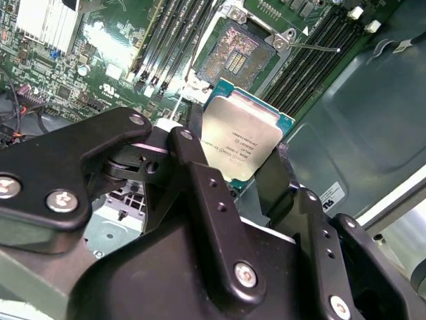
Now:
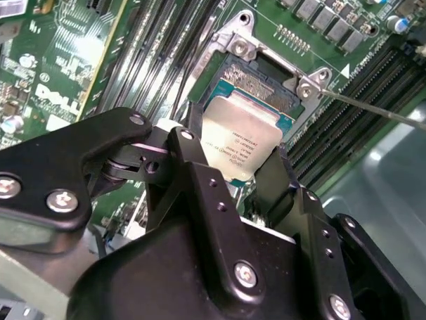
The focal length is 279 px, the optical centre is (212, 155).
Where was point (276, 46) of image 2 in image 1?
[259, 13]
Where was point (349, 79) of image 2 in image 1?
[308, 36]
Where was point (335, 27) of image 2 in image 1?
[295, 0]
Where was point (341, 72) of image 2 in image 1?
[302, 31]
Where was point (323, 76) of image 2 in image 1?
[291, 34]
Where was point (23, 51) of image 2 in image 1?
[96, 19]
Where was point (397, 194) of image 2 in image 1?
[339, 111]
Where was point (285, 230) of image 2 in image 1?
on the gripper
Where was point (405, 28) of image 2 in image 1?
[339, 0]
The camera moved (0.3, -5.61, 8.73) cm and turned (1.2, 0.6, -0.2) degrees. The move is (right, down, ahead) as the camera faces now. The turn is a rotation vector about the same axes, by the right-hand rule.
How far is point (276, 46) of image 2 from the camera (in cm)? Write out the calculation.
In image 1: (259, 13)
Lens distortion: small
With the camera's turn undone = (259, 13) rotated by (-1.2, -0.6, 0.2) degrees = (256, 21)
Shift in y = 21 - 46 = -25 px
Pixels from centre = 21 - 155 = -134 px
Depth = (focal length * move down - pixels from centre * move ahead) / shift = (279 * (-5.61) - (-134) * 8.73) / (-25) = (-1565.19 - (-1169.82)) / (-25) = -395.37 / (-25) = 15.8 cm
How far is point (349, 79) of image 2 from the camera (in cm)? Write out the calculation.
In image 1: (308, 36)
Lens distortion: small
With the camera's turn undone = (308, 36) rotated by (-1.2, -0.6, 0.2) degrees = (304, 44)
Shift in x = 304 - 349 = -45 px
Pixels from centre = 304 - 212 = 92 px
Depth = (focal length * move right - pixels from centre * move ahead) / shift = (279 * 0.3 - 92 * 8.73) / (-45) = (83.7 - 803.16) / (-45) = -719.46 / (-45) = 16.0 cm
